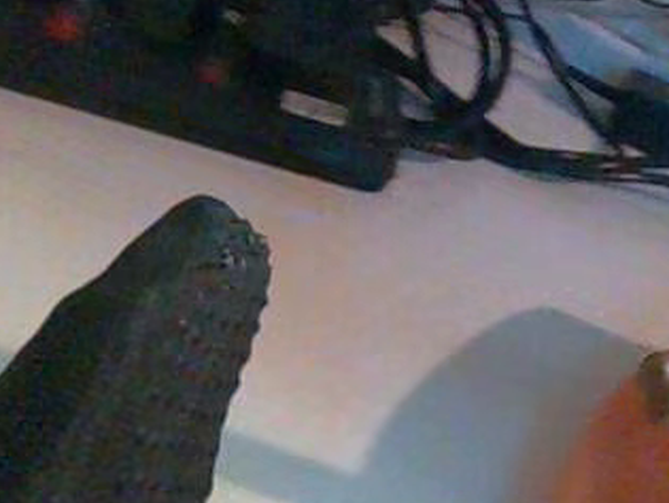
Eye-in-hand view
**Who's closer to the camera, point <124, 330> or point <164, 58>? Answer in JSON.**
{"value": "point <124, 330>"}

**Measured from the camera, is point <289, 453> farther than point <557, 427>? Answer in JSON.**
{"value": false}

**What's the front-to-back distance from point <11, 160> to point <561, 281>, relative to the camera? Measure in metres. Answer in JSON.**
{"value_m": 0.047}

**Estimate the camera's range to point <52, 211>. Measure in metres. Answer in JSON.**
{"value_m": 0.272}

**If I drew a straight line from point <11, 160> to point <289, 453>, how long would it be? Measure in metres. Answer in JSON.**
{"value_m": 0.135}

